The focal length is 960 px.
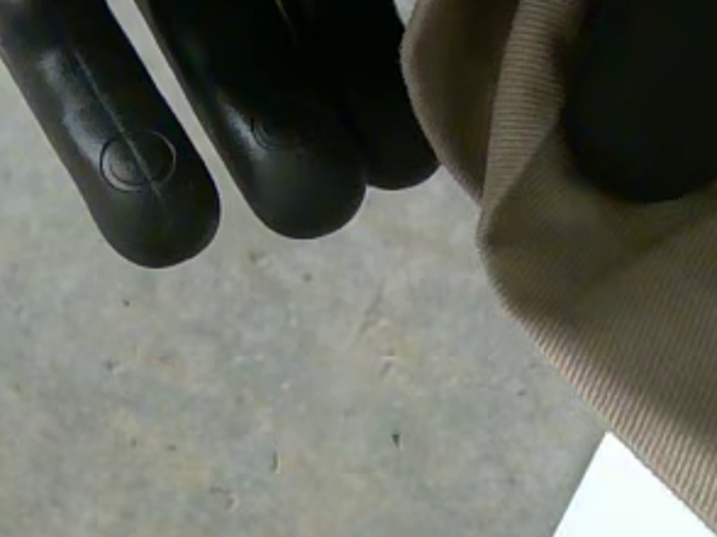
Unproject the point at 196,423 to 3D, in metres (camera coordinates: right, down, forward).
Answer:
(-0.085, 0.082, 0.513)

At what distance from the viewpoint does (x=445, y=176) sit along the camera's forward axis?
517mm

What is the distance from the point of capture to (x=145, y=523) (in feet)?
1.681

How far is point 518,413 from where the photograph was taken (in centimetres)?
51.6

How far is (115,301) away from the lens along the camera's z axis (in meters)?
0.513

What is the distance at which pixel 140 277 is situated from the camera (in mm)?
513

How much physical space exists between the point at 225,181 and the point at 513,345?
0.177 meters

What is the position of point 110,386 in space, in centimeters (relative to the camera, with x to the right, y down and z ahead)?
(-12.9, 6.2, 51.2)

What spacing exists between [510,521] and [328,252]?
17.5cm

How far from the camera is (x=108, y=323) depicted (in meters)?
0.513

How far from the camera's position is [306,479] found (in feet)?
1.686

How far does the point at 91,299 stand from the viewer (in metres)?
0.512

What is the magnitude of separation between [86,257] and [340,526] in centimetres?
19.5

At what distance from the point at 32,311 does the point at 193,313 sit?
0.274 ft

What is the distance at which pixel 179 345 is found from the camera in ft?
1.683

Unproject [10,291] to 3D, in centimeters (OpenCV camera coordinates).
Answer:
(-18.1, 1.2, 51.2)
